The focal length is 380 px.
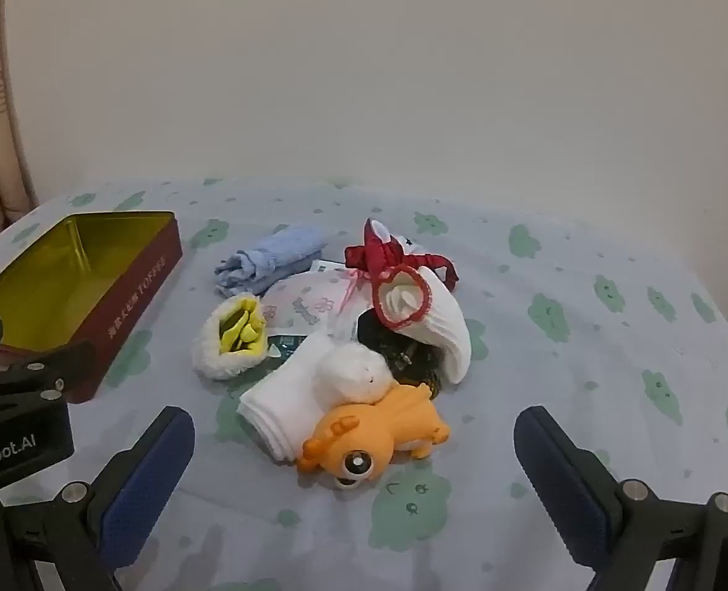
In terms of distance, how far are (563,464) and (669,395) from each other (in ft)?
1.039

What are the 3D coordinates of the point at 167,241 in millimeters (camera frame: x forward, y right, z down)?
(364, -209, -59)

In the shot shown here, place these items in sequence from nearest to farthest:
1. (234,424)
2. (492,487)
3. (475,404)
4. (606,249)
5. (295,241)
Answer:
(492,487), (234,424), (475,404), (295,241), (606,249)

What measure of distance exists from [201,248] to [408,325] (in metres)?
0.283

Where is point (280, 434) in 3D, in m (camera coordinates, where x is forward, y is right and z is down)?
(0.209, -0.048, 0.082)

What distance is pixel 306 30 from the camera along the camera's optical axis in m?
0.410

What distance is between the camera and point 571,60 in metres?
0.365

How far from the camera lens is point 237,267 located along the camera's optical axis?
0.327 m

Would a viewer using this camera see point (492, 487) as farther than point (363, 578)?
Yes

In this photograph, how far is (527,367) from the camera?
29.5cm

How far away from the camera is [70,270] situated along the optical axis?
36.9 cm

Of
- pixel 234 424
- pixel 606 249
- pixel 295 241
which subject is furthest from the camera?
pixel 606 249

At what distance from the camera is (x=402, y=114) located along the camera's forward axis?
0.469 m

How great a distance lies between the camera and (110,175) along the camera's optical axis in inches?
23.39

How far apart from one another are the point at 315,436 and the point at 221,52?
0.524m

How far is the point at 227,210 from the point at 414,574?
0.460 meters

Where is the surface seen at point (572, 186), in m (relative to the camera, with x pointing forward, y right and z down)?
(0.469, 0.299, -0.155)

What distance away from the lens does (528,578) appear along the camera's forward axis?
0.157 metres

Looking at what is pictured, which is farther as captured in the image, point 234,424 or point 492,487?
point 234,424

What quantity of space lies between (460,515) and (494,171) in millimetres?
441

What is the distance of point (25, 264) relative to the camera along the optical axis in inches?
11.92

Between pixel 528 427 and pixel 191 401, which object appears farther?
pixel 191 401

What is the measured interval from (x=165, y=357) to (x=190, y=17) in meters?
0.482
